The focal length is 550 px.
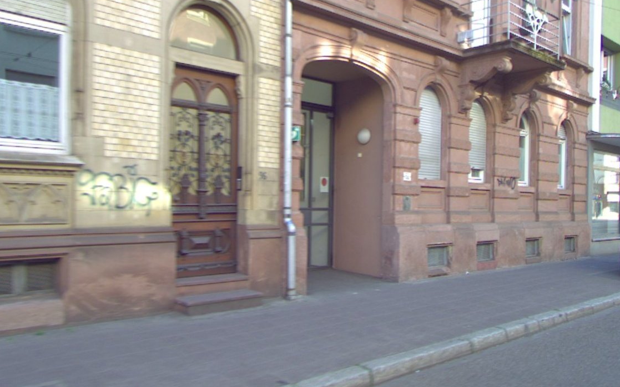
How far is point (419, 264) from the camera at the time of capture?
407 inches

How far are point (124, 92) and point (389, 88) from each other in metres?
5.24

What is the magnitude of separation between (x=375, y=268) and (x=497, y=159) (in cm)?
422

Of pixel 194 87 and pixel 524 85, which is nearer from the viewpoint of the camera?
pixel 194 87

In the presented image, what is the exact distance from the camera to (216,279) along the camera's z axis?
724 centimetres

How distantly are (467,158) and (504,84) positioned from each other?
2.26 m

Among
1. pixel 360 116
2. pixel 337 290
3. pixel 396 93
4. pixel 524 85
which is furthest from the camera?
pixel 524 85

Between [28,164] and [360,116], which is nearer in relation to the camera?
[28,164]

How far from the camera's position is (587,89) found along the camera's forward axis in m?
16.1

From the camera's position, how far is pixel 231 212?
7819 mm

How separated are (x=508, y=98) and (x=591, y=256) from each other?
535cm

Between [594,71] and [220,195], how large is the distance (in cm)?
1326

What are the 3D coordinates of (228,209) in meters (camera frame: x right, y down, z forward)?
(-1.15, 0.22, 7.74)

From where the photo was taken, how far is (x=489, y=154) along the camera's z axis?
502 inches

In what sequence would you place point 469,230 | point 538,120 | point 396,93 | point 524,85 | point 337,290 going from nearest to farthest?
point 337,290
point 396,93
point 469,230
point 524,85
point 538,120

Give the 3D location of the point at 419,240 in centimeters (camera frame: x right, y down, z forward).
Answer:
(201, 84, 1033)

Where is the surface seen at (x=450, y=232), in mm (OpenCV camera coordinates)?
(2771, 745, 11068)

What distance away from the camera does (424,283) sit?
965 cm

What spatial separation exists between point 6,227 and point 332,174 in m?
6.70

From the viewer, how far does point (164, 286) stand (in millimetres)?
6698

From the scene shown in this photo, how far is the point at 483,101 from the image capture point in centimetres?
1258

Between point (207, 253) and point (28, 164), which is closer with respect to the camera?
point (28, 164)

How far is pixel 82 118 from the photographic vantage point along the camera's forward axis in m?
6.11
